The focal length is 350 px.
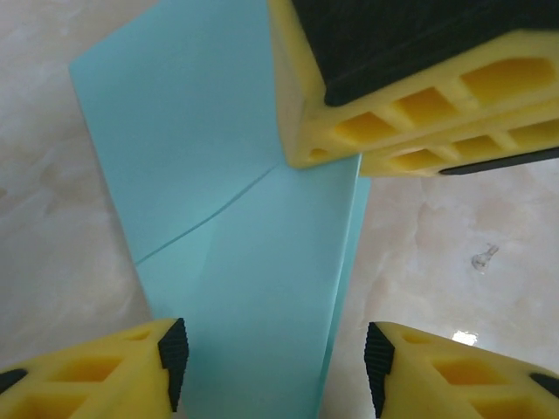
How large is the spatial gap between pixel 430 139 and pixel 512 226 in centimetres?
10.3

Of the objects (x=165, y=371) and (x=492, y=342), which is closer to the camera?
(x=165, y=371)

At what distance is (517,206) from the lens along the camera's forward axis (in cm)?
14.4

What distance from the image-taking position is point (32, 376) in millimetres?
62

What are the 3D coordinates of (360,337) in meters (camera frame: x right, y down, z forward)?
(0.030, 0.044, 0.120)

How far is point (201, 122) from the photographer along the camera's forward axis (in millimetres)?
126

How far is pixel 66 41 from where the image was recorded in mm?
149

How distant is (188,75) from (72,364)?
0.105 metres

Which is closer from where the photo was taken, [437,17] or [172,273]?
[437,17]

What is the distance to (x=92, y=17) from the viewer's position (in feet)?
0.510

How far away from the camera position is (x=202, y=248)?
0.369ft

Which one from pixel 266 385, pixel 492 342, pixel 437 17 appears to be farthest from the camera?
pixel 492 342

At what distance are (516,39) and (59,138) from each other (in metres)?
0.147

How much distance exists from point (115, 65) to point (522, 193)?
0.181 metres

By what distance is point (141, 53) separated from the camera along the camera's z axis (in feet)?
0.458

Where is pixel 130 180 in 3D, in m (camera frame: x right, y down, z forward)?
(-0.053, -0.012, 0.128)

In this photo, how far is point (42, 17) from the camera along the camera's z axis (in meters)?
0.152

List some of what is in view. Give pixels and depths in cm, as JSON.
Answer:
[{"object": "paper", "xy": [253, 279], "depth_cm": 10.1}]
